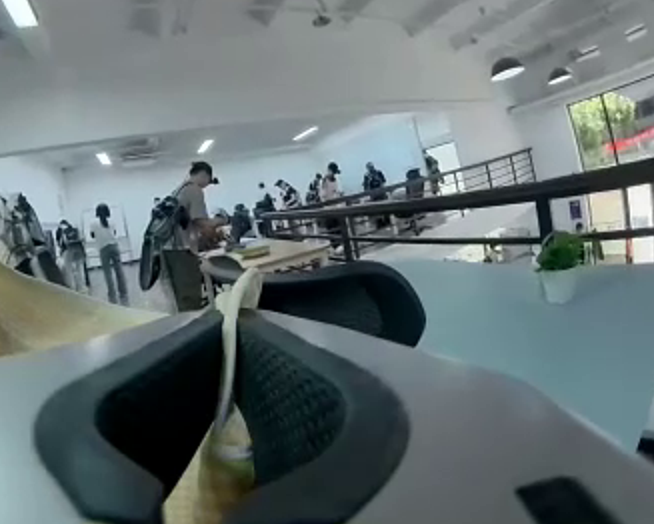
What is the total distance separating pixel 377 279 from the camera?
36.2 centimetres

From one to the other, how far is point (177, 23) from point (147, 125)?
1301 mm

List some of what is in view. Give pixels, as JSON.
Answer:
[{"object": "cloth", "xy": [199, 495]}]

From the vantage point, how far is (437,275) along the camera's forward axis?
139.7 cm

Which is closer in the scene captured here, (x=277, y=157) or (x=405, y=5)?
(x=405, y=5)

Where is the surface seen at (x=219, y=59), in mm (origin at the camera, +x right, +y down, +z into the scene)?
(-1249, -2484, 2991)

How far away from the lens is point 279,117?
3551mm

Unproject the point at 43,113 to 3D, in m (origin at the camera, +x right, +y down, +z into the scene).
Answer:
(-3.060, -1.443, 2.055)

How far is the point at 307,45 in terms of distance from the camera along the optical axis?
11.853ft

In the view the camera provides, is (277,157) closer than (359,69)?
No

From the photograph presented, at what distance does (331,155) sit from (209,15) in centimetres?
380.2

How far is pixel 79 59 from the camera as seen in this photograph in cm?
210.3

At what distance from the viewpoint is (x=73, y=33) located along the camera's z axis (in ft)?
6.124

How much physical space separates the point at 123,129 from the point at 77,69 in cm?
96.8

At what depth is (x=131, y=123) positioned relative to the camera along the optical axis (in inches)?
103.26

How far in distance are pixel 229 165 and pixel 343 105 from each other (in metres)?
2.793

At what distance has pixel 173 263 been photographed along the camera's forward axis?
2266 mm

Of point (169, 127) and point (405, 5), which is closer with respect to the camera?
point (169, 127)
